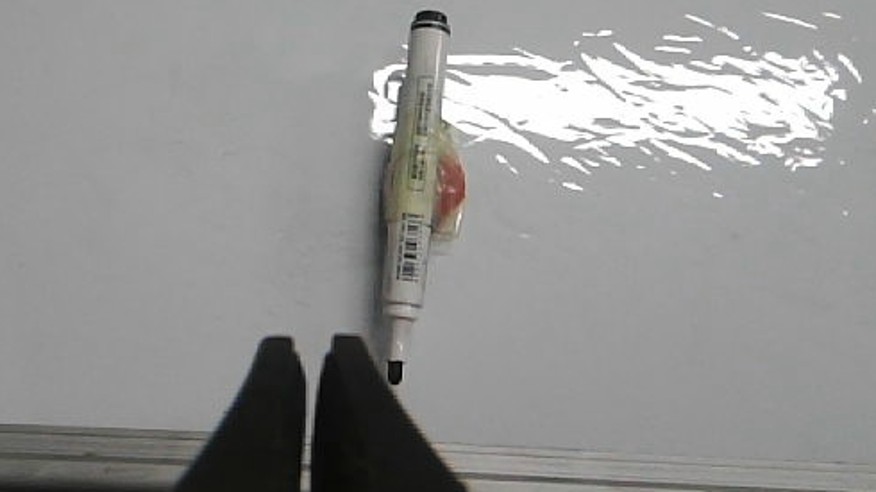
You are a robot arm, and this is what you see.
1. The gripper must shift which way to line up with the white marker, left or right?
Right
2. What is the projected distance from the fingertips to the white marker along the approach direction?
Approximately 19.6 centimetres
